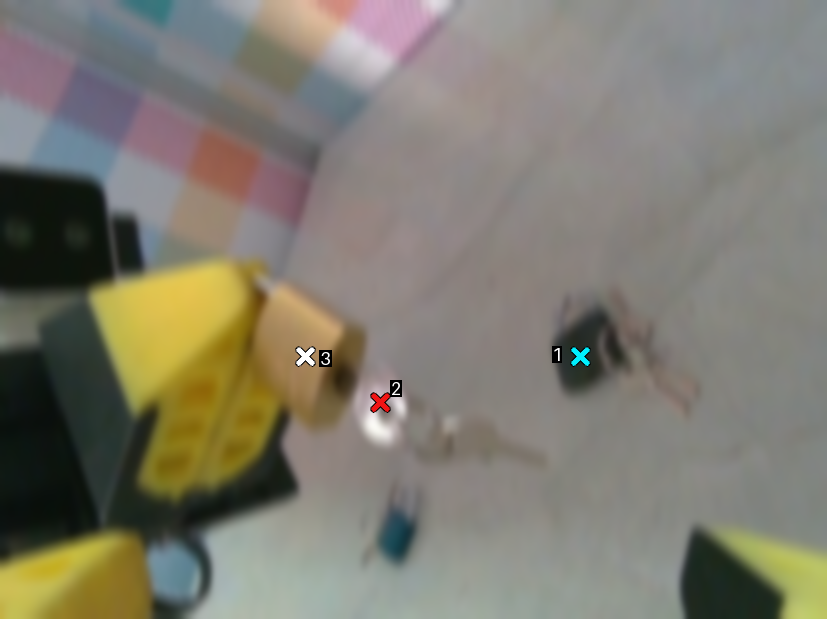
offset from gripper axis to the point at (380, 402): left by 7 mm / up by 4 mm
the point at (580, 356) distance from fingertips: 212 mm
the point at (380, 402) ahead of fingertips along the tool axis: 38 mm
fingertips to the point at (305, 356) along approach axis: 46 mm
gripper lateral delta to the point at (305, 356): left by 22 mm
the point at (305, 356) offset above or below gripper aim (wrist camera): up by 10 mm
